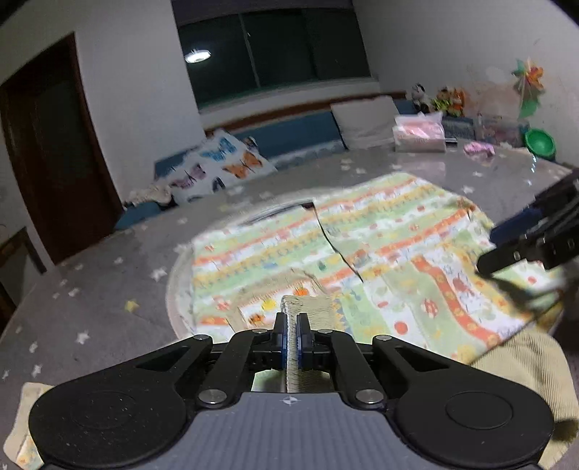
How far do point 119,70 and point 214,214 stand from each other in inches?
73.35

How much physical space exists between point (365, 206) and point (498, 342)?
248mm

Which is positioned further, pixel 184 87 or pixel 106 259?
pixel 184 87

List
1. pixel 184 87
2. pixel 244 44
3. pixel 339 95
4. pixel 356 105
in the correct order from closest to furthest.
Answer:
pixel 184 87 < pixel 356 105 < pixel 244 44 < pixel 339 95

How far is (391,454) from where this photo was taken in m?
0.039

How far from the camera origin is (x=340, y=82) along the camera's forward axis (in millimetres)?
2422

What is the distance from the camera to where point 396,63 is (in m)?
2.151

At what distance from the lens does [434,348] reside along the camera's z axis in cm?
12.9

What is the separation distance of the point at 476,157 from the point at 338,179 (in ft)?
1.034

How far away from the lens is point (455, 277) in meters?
0.172

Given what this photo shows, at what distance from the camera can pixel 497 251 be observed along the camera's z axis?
0.507 feet

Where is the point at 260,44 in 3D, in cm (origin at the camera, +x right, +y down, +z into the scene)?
(-32.1, -213.3, 210.6)

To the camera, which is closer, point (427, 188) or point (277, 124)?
point (427, 188)

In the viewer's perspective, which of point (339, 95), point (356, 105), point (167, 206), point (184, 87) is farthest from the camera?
point (339, 95)

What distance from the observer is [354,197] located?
366 millimetres

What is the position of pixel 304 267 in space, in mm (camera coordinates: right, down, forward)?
(12, 13, 255)

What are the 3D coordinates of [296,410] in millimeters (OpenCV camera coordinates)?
(1, 37, 56)

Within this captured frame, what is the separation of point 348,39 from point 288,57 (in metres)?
0.818

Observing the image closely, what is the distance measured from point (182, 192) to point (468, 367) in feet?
5.052

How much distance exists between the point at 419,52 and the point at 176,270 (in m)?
2.803

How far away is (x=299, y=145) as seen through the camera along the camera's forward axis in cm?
188.5

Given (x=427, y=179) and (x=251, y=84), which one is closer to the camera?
(x=427, y=179)

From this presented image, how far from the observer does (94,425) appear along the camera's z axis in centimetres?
3.8
